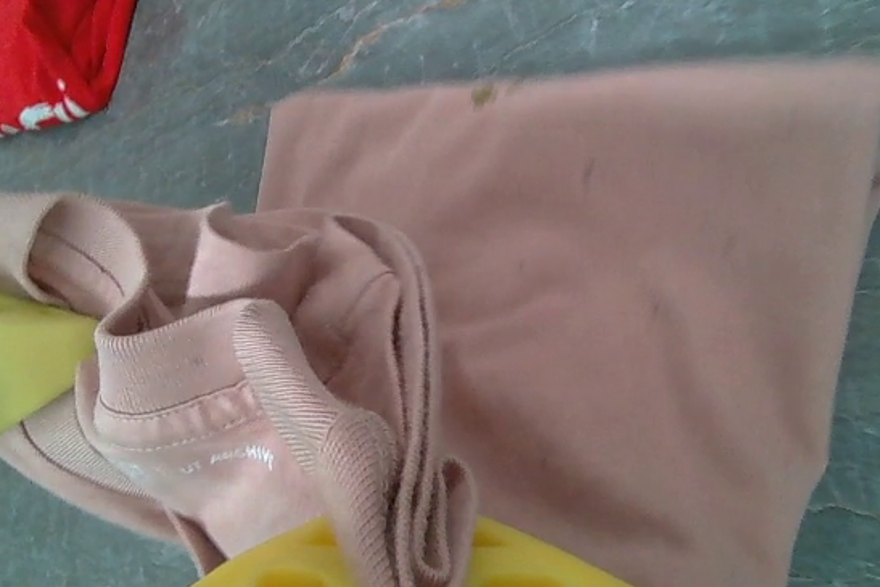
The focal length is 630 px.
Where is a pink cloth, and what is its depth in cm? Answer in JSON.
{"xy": [641, 238], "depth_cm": 20.7}
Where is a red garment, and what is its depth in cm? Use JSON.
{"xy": [32, 20], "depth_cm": 42.5}
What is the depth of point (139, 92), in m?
0.42
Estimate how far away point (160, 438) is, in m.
0.14
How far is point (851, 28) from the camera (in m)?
0.20
